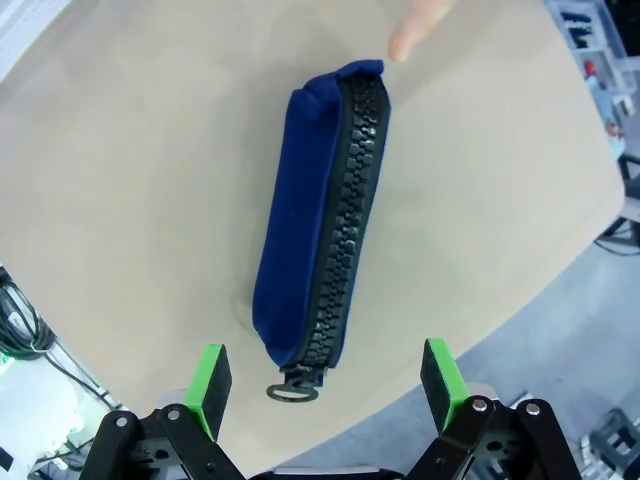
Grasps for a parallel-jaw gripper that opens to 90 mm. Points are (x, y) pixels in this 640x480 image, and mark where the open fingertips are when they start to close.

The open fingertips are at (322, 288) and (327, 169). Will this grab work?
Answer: No

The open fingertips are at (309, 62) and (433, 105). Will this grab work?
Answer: No

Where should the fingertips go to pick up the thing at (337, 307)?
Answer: [[262, 226], [383, 235]]

